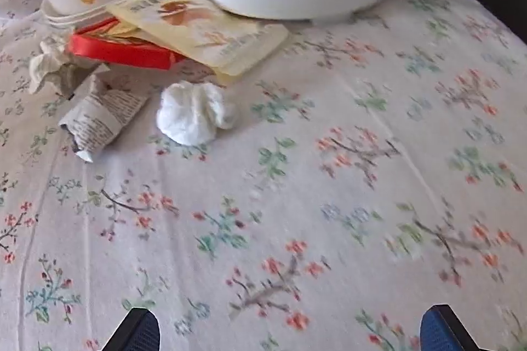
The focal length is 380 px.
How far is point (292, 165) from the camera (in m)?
0.260
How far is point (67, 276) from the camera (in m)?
0.226
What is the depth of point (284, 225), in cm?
23.4
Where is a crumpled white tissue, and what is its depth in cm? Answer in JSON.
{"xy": [194, 113], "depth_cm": 25.8}
